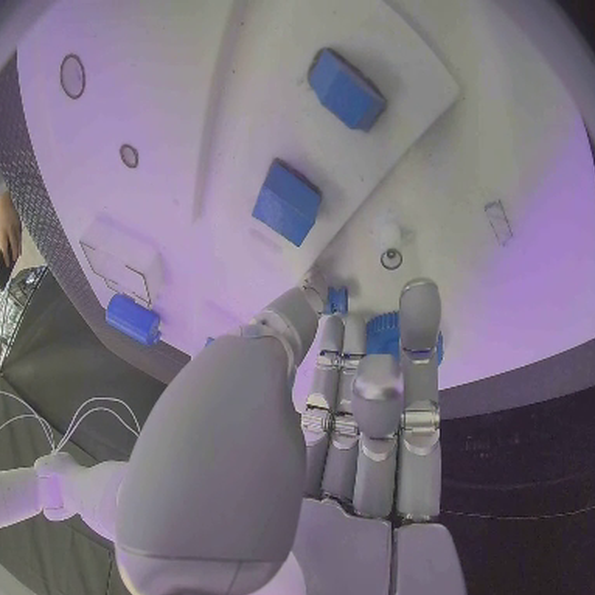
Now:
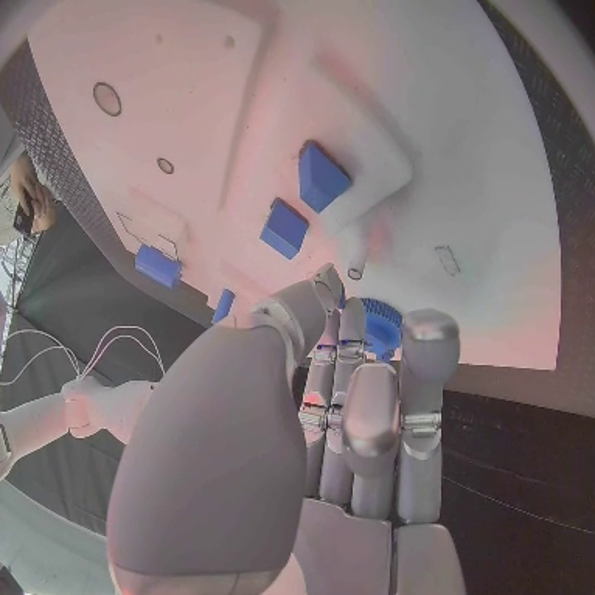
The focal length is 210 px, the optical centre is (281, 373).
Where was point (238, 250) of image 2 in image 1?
[221, 279]
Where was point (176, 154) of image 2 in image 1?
[142, 135]
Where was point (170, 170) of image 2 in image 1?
[134, 160]
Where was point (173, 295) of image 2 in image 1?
[154, 363]
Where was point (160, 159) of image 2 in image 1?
[124, 146]
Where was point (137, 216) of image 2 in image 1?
[101, 244]
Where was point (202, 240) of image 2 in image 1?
[178, 273]
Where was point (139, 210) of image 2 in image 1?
[104, 237]
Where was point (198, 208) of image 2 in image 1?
[170, 221]
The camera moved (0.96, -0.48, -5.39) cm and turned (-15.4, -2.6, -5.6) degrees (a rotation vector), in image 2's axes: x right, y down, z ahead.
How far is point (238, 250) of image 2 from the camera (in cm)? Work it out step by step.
Match in image 1: (221, 279)
Lens distortion: too large to triangulate
Depth ≈ 18.0 cm
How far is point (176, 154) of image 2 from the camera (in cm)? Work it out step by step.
Match in image 1: (142, 135)
Lens distortion: too large to triangulate
Depth ≈ 9.0 cm
